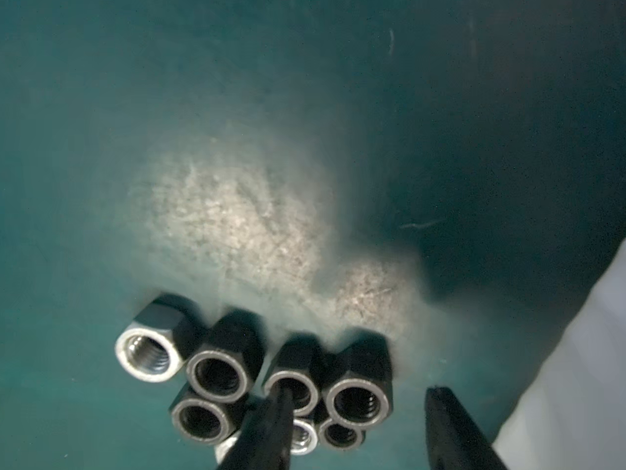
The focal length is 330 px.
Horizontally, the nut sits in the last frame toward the left.
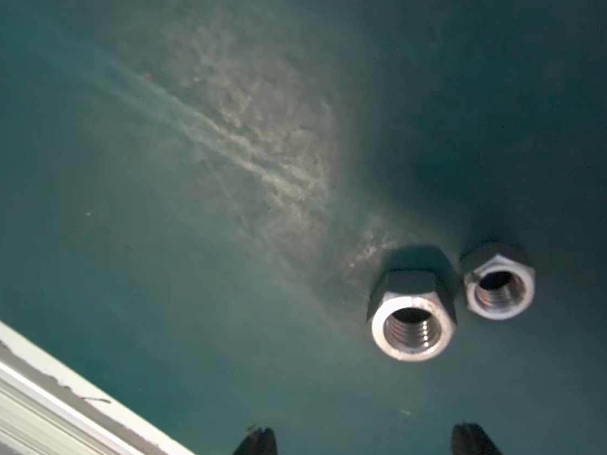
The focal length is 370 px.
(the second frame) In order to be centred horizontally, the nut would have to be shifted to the left.
